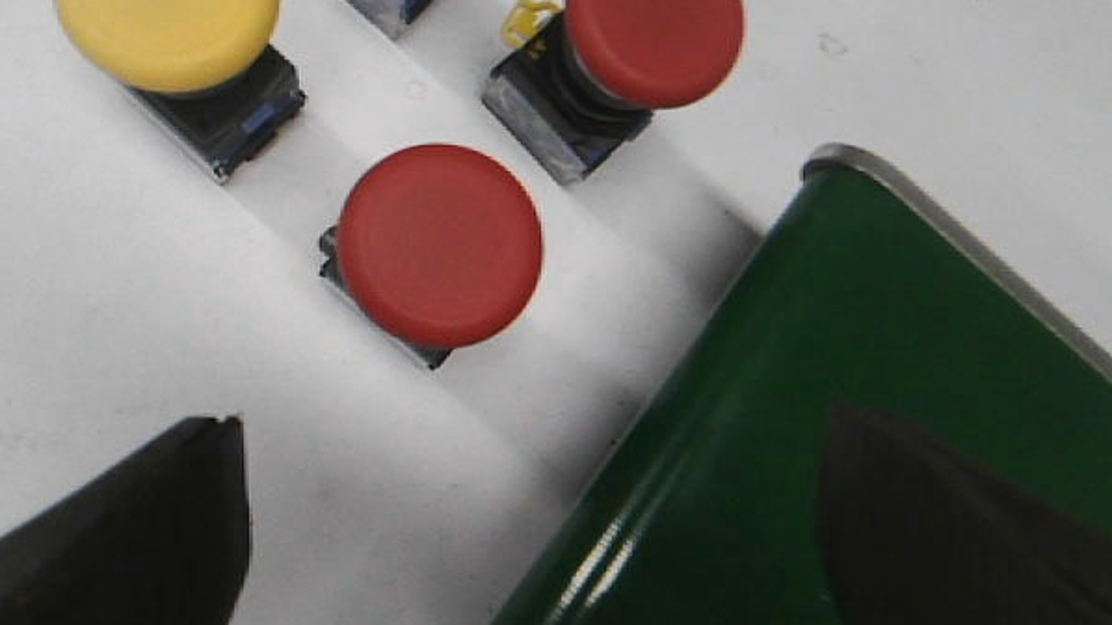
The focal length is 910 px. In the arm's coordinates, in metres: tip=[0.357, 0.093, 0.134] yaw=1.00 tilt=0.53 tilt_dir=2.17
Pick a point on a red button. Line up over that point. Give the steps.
Red button: at (653, 2)
Spot straight below the gripper: (410, 453)
Gap right in the image ≈ 0.034 m
Gap up in the image ≈ 0.095 m
Image right, in the arm's axes = (cos(yaw), sin(yaw)) = (cos(1.00), sin(1.00)) = (0.540, 0.841)
Image up, in the arm's axes = (-sin(yaw), cos(yaw)) = (-0.841, 0.540)
Move = gap right × image right + gap up × image up = 0.034 × (0.540, 0.841) + 0.095 × (-0.841, 0.540) = (-0.062, 0.080) m
Goal = tip + move = (0.357, 0.093) + (-0.062, 0.080) = (0.295, 0.173) m
Distance to move = √((-0.062)² + 0.080²) = 0.101 m
Lined up already (within 0.02 m)? 0.101 ≥ 0.02, so no
